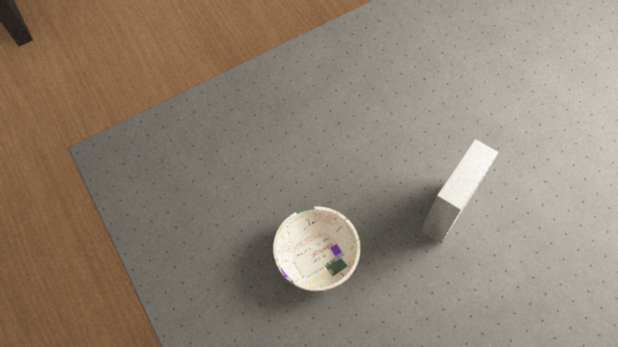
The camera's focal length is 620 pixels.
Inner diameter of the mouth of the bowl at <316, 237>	0.108 m
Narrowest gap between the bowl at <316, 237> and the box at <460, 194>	0.094 m
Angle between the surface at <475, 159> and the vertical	90°
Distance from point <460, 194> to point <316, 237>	0.218 m
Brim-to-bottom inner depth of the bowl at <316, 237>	0.037 m
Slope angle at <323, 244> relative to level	0°
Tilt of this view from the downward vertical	24°
